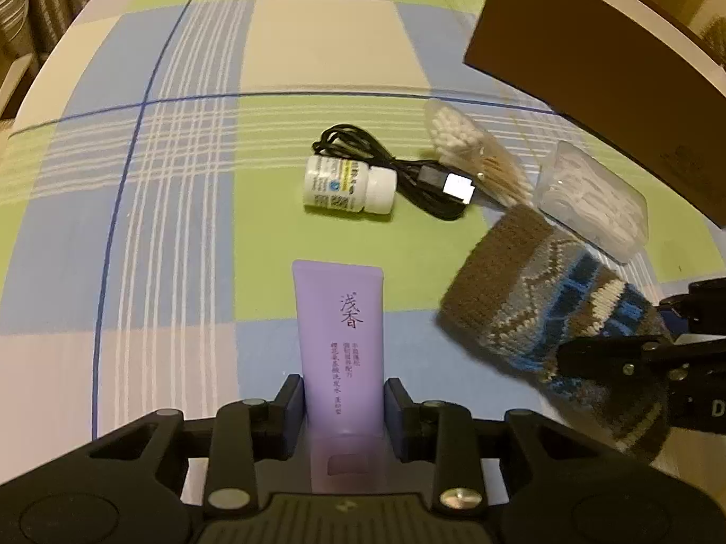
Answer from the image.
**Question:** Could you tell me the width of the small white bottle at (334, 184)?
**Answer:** 27mm.

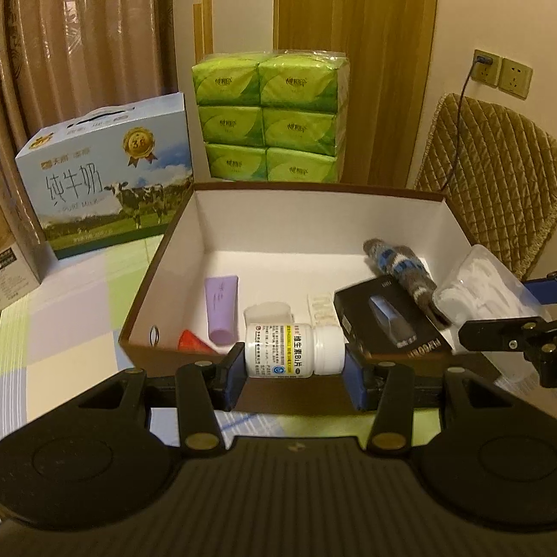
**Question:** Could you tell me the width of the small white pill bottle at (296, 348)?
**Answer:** 25mm.

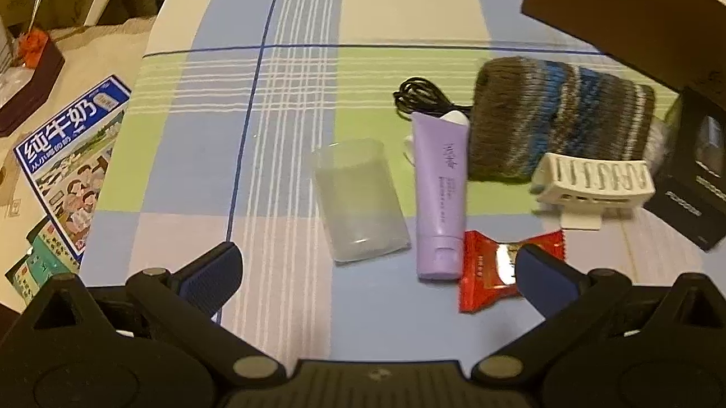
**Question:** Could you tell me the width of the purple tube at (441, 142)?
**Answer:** 31mm.

